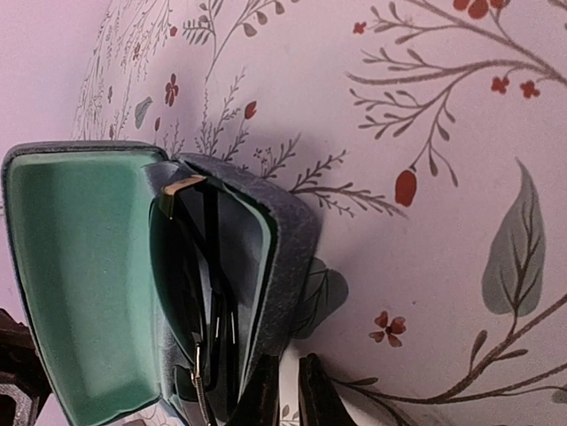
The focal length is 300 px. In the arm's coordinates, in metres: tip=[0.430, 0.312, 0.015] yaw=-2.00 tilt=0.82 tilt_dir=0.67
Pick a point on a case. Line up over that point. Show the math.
Case: at (77, 197)
Going straight down, the gripper lands at: (300, 359)
Error right in the picture ≈ -0.050 m
Error up in the picture ≈ 0.059 m
Picture right, in the arm's axes = (cos(yaw), sin(yaw)) = (cos(-2.00), sin(-2.00)) = (-0.416, -0.909)
Picture up, in the arm's axes = (-sin(yaw), cos(yaw)) = (0.909, -0.416)
Move = error right · picture right + error up · picture up = -0.050 · (-0.416, -0.909) + 0.059 · (0.909, -0.416) = (0.074, 0.021) m
Target = tip + move = (0.430, 0.312) + (0.074, 0.021) = (0.504, 0.333) m
Length of the move = √(0.074² + 0.021²) = 0.077 m
Lined up before the move (within 0.02 m)? 0.077 ≥ 0.02, so no
